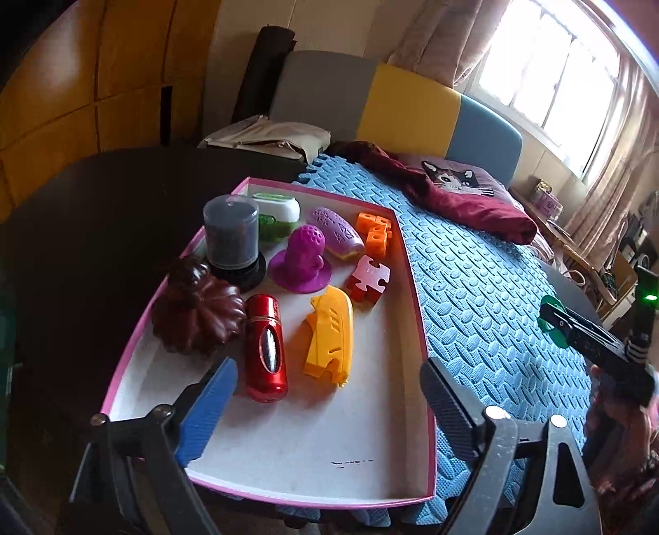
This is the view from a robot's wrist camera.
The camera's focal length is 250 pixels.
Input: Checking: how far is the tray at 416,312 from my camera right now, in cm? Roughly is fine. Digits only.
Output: 19
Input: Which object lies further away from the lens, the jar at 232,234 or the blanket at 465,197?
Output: blanket
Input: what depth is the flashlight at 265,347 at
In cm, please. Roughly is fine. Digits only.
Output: 15
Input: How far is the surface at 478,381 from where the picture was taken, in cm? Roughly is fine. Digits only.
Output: 19
